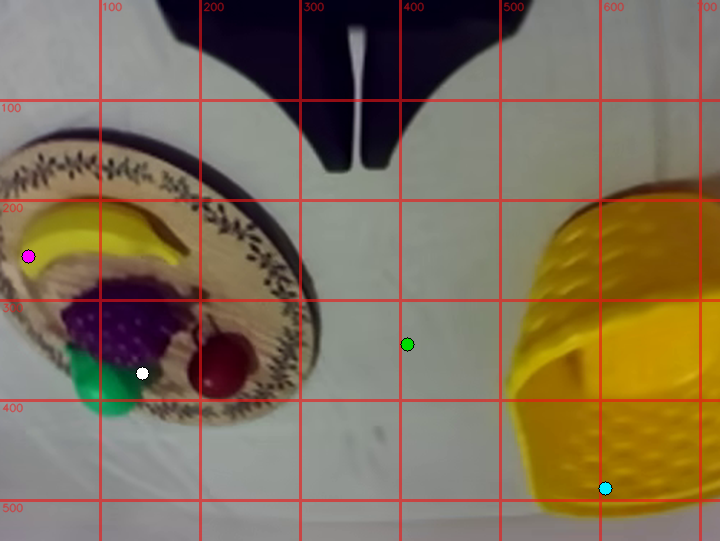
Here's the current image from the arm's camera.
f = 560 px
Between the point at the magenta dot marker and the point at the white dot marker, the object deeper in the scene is the point at the white dot marker.
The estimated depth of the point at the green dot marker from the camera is 44 cm.
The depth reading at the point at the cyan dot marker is 38 cm.
